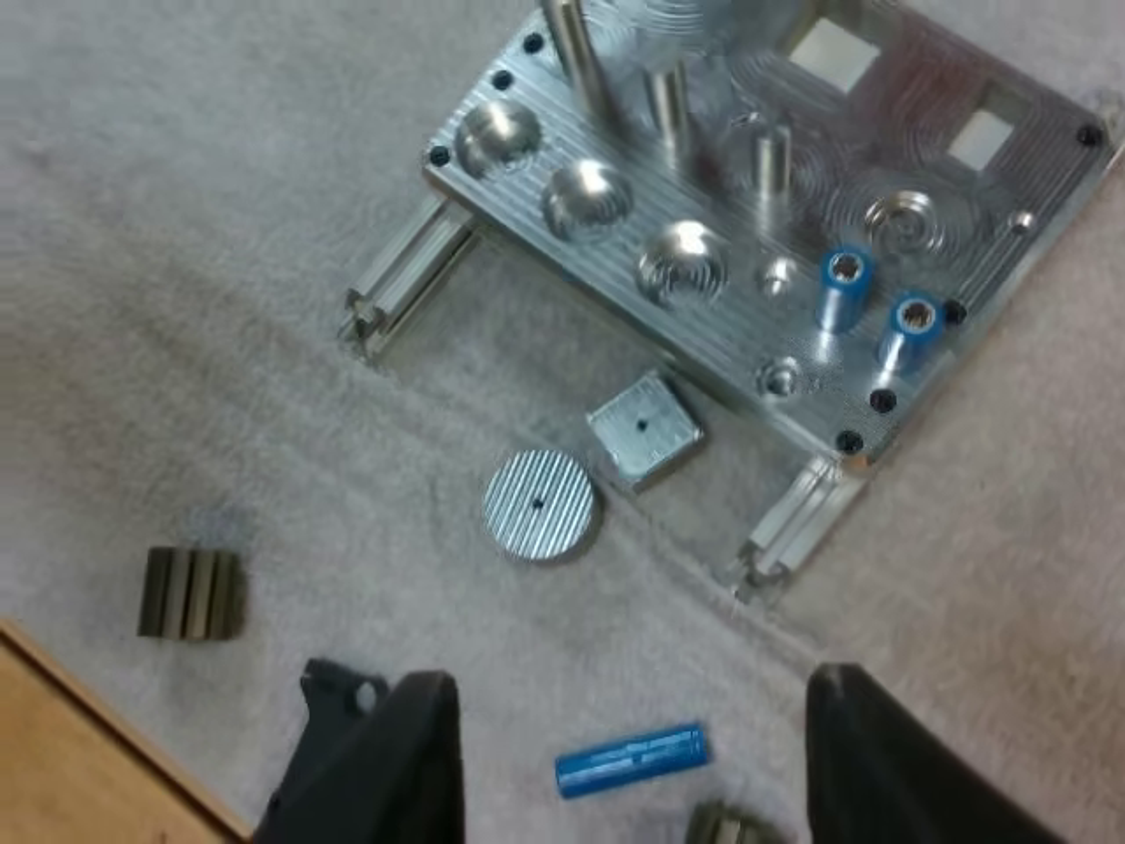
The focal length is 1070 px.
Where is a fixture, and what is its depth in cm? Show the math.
Position in the image: (739, 247)
Edge pixels: (482, 75), (951, 372)
Apparent size = sqrt((951 - 482)**2 + (372 - 75)**2) = 555 px
True size ~ 24.7 cm
Distance from the camera = focal length * true size / apparent size = 1070 * 24.7 / 555 = 47.6 cm
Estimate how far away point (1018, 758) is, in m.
0.45
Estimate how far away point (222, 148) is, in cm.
57.4
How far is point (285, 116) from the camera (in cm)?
57.3
